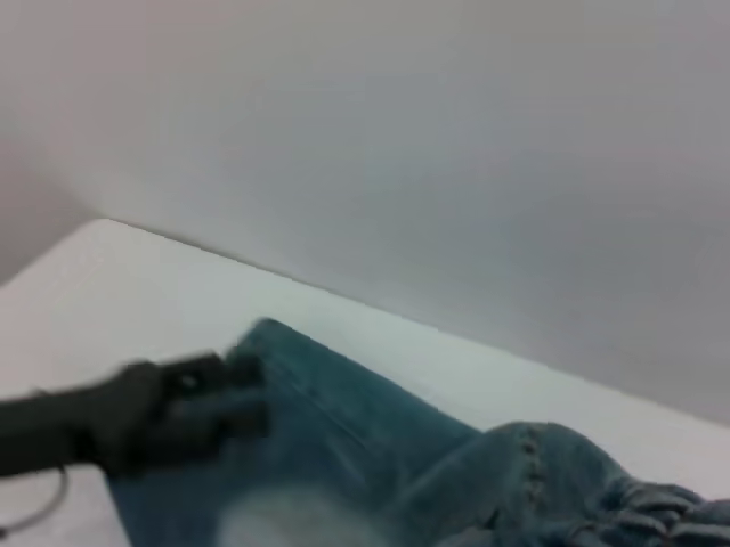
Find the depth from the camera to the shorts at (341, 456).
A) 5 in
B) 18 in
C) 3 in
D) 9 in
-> B)
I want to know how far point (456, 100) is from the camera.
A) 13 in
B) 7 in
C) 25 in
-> A)
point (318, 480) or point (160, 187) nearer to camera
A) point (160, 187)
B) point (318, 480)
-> B)
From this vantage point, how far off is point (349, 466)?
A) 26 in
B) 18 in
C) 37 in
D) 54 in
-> B)
